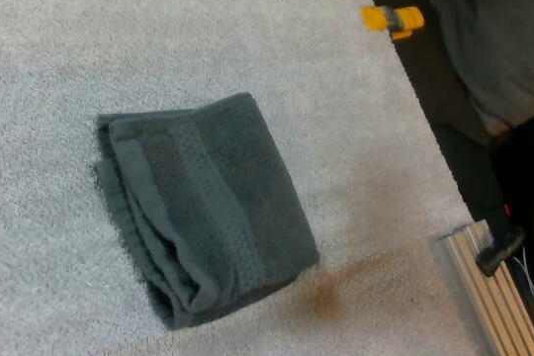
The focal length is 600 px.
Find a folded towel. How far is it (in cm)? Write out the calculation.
Pixel: (208, 205)
Edge pixels: (163, 110), (248, 304)
Size in the image = sqrt((248 - 163)**2 + (304 - 110)**2) = 212 px
Physical size ~ 12.9 cm
Depth = focal length * physical size / size in the image = 600 * 12.9 / 212 = 36.5 cm
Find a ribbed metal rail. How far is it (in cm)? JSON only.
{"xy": [493, 294], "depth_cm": 51.2}
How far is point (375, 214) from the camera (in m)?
0.476
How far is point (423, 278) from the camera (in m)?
0.488
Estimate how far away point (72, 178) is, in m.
0.325
